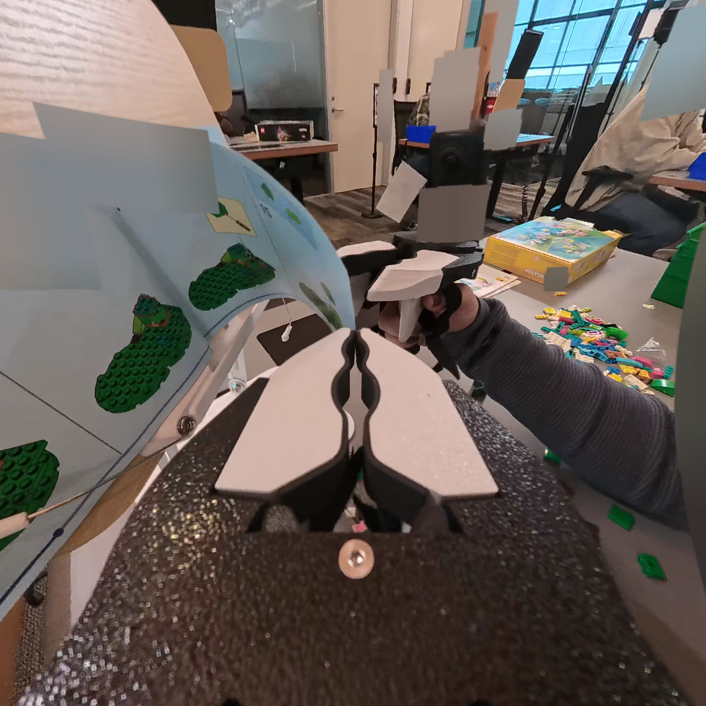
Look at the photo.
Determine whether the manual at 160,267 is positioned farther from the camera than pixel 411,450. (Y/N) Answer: Y
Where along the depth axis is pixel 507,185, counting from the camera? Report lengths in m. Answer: Approx. 4.17 meters
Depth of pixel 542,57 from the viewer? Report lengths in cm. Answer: Approx. 431 centimeters
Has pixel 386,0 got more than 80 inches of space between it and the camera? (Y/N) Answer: Y
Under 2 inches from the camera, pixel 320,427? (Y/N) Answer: N
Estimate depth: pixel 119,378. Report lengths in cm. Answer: Approx. 15 centimeters
